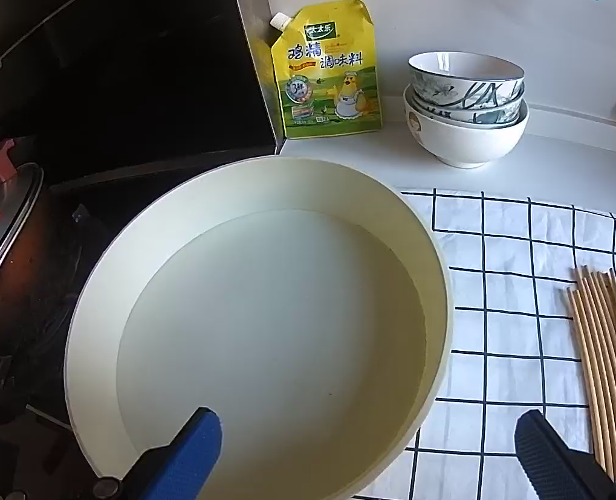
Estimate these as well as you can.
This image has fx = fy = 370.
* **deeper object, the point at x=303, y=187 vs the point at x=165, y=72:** point at x=165, y=72
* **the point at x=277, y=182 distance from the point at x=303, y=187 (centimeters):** 2.5
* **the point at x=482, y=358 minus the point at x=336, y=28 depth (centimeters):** -14.1
